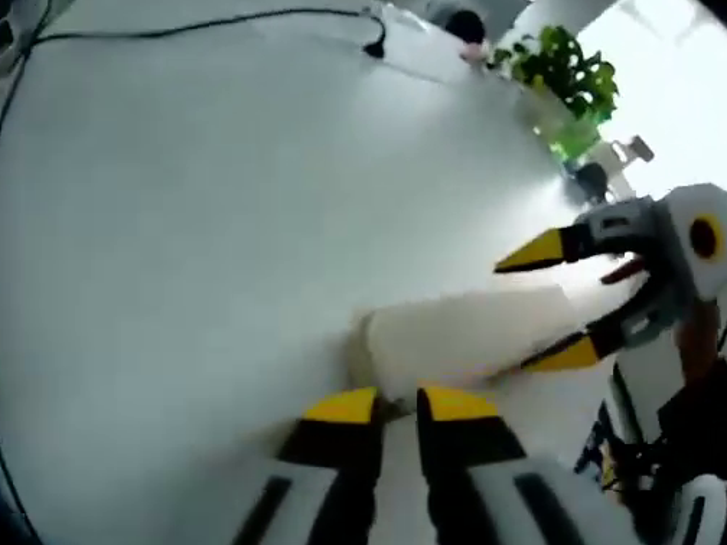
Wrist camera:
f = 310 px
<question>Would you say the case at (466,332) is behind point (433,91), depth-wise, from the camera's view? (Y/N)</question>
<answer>N.</answer>
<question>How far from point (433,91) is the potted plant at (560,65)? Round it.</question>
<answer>0.60 m.</answer>
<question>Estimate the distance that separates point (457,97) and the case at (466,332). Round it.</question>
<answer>0.50 m.</answer>
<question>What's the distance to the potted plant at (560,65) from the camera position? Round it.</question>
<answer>0.61 m.</answer>
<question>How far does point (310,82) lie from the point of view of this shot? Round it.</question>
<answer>0.27 m.</answer>
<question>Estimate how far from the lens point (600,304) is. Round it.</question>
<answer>0.38 m.</answer>
